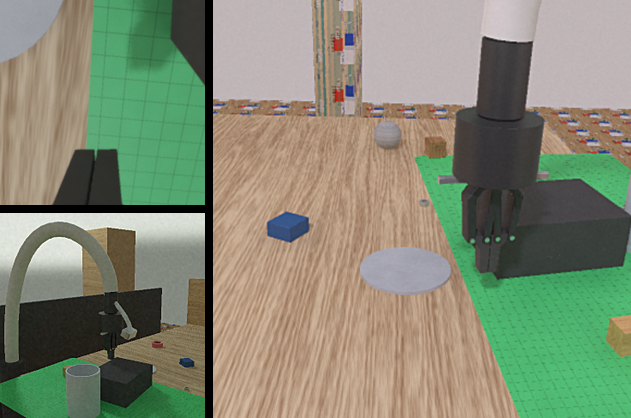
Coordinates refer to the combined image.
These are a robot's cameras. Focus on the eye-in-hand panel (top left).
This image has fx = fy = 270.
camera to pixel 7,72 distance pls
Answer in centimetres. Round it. 14 cm
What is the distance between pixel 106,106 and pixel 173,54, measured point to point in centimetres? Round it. 4 cm
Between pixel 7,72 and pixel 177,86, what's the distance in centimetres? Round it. 9 cm
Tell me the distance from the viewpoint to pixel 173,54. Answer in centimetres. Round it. 13 cm
